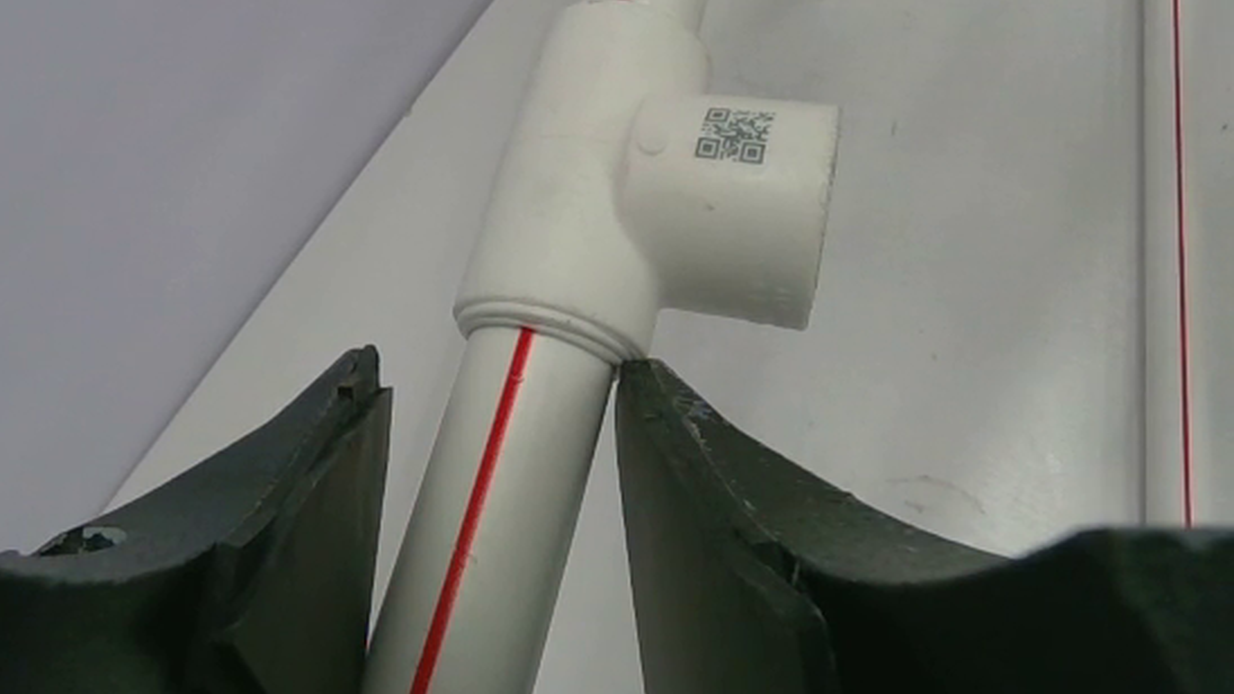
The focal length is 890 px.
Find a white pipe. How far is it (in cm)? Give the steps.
Position in the image: (465, 616)
Endpoints: (399, 555), (554, 596)
Size in the image = sqrt((554 - 399)^2 + (596 - 555)^2) = 160 px
Actual size ≈ 2.2 cm
Depth = focal length * actual size / size in the image = 890 * 2.2 / 160 = 12.2 cm
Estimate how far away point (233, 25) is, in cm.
57.7
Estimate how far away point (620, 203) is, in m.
0.126
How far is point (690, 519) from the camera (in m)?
0.092
